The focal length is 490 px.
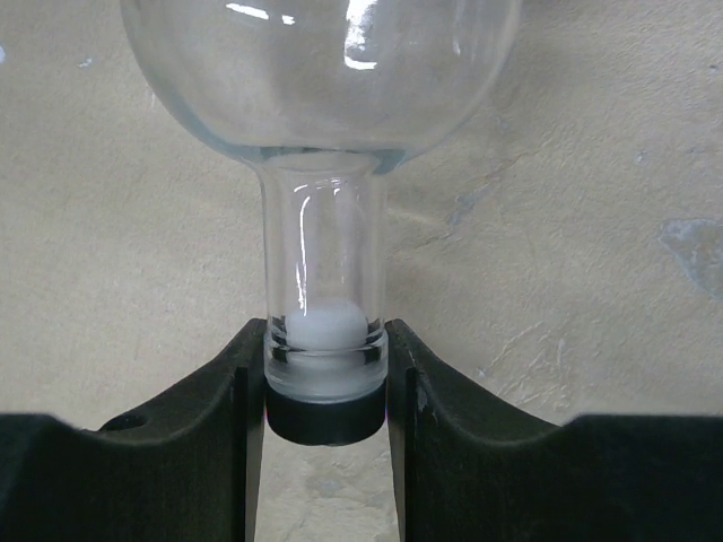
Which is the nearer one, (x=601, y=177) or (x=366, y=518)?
(x=601, y=177)

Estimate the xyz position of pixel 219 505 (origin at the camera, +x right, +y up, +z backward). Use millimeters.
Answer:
(-22, -36, -74)

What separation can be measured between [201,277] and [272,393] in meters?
0.091

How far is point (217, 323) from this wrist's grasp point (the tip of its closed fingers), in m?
0.069

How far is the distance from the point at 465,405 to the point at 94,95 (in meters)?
0.180

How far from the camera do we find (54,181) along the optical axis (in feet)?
0.629

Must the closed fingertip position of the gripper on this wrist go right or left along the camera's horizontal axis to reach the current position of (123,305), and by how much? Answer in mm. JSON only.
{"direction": "left", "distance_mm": 90}

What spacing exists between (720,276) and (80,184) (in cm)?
23.8

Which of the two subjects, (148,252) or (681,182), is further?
(148,252)

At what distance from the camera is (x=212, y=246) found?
0.191 metres

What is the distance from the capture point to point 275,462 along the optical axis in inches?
8.24

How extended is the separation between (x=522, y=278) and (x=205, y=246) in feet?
0.396

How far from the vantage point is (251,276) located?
192 millimetres

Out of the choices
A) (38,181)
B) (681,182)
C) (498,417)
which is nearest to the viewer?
(498,417)

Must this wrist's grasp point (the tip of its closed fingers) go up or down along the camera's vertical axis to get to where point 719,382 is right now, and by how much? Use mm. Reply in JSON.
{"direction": "down", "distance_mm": 22}

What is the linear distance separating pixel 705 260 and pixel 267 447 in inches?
7.09

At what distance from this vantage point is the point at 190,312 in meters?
0.198

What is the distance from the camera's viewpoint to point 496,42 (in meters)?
0.162

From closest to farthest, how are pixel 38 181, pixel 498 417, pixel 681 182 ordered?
pixel 498 417 < pixel 681 182 < pixel 38 181

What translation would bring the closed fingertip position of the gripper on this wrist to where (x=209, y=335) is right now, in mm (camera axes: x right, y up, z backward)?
(-53, -9, -50)

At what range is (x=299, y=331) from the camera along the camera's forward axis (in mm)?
115

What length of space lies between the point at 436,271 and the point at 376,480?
9.3 cm

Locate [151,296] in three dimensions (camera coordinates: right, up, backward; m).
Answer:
(-0.087, -0.011, -0.198)

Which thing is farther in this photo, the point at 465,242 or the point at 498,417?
the point at 465,242

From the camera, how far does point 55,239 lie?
19.8 cm

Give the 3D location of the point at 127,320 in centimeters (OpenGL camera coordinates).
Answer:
(-10.0, -2.1, -20.2)

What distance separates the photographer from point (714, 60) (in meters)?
0.158
